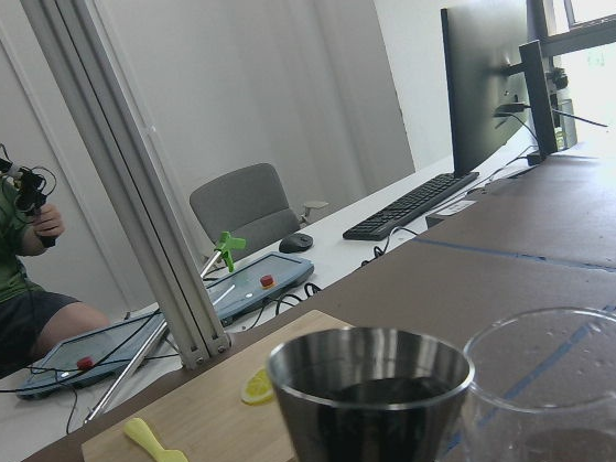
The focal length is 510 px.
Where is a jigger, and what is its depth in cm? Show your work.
Pixel: (368, 442)
Opposite edges: (285, 427), (453, 427)
Size in the image = 453 - 285 = 168 px
Physical size ≈ 5.5 cm
Depth = focal length * physical size / size in the image = 510 * 5.5 / 168 = 16.7 cm
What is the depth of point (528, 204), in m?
0.884
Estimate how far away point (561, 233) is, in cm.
74.2
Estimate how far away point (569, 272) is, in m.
0.630
